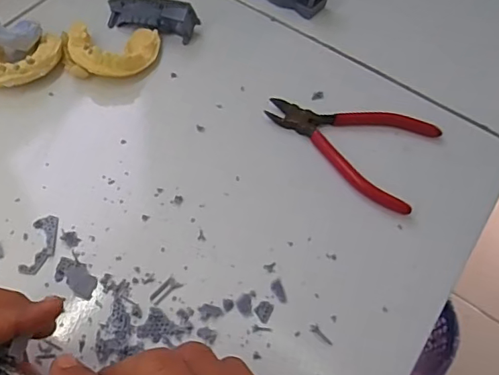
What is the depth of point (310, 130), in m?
0.385
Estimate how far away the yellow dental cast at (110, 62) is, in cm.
41.3
